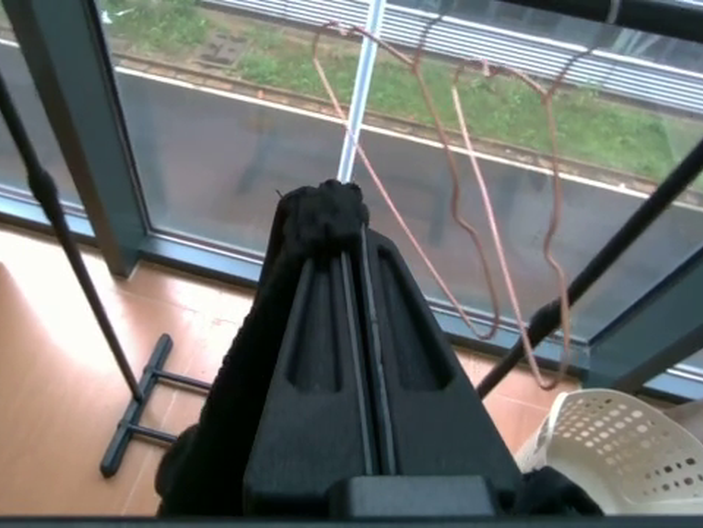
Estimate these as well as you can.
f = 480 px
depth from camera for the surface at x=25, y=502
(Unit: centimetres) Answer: 106.4 centimetres
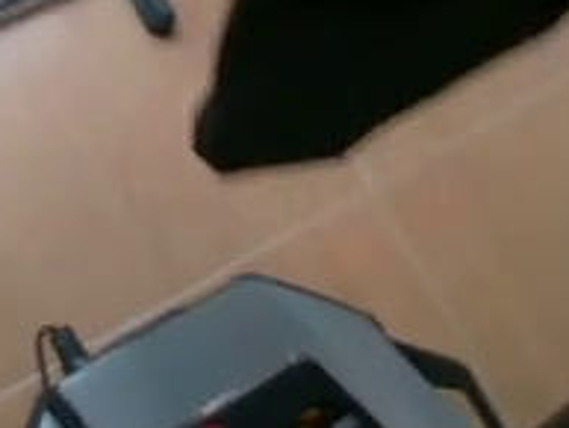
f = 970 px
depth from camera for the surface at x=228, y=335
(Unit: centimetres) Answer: 98.8 centimetres
